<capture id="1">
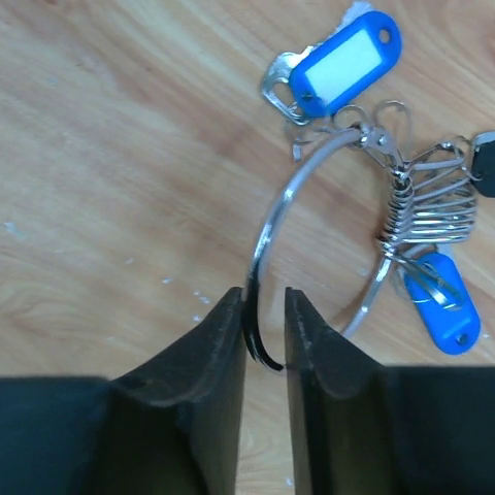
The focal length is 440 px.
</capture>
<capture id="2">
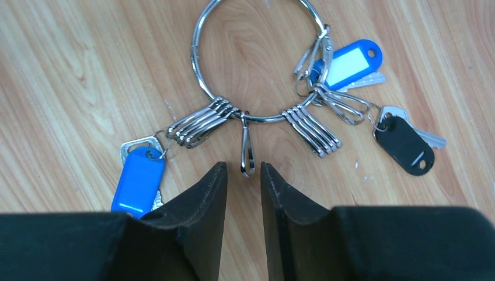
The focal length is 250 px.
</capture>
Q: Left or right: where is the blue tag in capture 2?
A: left
